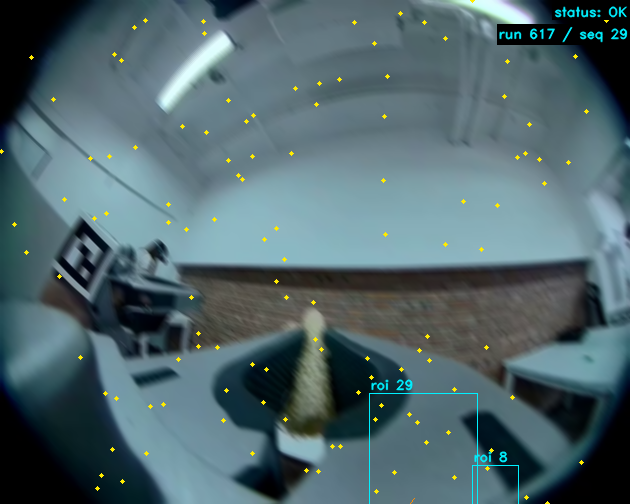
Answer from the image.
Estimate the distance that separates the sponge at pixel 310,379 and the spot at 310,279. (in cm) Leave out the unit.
105.0
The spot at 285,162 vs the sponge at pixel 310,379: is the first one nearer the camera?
no
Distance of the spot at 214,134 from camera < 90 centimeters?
no
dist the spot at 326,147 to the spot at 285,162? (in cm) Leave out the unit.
51.4
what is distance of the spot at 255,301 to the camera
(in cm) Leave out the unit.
120.3
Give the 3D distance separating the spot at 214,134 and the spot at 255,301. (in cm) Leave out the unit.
233.1
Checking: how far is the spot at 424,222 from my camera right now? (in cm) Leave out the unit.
87.2
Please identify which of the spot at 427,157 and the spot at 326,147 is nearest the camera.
spot at 427,157
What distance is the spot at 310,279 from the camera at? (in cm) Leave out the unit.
112.8
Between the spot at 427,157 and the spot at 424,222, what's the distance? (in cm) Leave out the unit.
78.0
